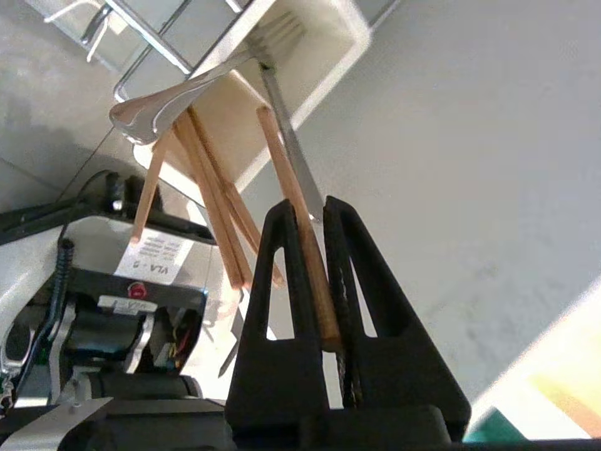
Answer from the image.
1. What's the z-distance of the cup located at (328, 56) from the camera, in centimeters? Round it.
Estimated at 30 cm.
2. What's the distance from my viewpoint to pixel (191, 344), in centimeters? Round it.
81 cm, roughly.
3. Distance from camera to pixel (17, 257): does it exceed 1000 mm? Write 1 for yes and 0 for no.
0
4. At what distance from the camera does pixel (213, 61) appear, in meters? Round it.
About 0.25 m.
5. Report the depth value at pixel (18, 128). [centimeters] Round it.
Estimated at 70 cm.
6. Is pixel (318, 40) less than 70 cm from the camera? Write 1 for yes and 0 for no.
1
